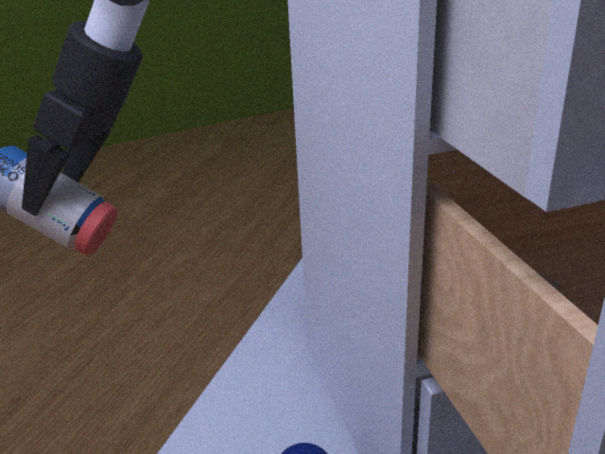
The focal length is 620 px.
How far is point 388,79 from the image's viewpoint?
11.10 inches

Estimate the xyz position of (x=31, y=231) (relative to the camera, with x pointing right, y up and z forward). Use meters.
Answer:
(-1.166, -0.018, 2.675)

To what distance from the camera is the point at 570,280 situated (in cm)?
39.3

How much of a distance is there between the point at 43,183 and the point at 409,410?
1.370 feet

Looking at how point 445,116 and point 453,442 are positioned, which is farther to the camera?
point 453,442

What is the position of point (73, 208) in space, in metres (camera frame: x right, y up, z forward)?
(-0.230, 0.019, 0.624)

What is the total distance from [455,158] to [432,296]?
10.2cm

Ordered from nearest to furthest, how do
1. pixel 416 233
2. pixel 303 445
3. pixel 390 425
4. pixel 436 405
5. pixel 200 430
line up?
1. pixel 416 233
2. pixel 436 405
3. pixel 390 425
4. pixel 303 445
5. pixel 200 430

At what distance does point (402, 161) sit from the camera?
28.4 cm

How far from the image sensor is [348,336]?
0.43m

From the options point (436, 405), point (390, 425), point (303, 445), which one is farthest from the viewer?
point (303, 445)

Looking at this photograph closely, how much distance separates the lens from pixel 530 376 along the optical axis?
0.24 m

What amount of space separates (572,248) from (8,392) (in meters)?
1.81

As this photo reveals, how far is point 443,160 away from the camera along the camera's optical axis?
373 mm

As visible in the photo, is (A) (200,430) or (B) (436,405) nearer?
(B) (436,405)

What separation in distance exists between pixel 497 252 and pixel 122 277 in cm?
221.6

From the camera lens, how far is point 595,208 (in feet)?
1.40

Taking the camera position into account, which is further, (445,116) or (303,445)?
(303,445)

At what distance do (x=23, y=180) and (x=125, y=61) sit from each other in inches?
6.72

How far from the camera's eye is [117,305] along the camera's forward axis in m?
2.17

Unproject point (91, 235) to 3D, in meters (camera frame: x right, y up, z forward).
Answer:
(-0.213, -0.009, 0.626)

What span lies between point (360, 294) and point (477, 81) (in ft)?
0.59

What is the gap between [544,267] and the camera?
0.41m
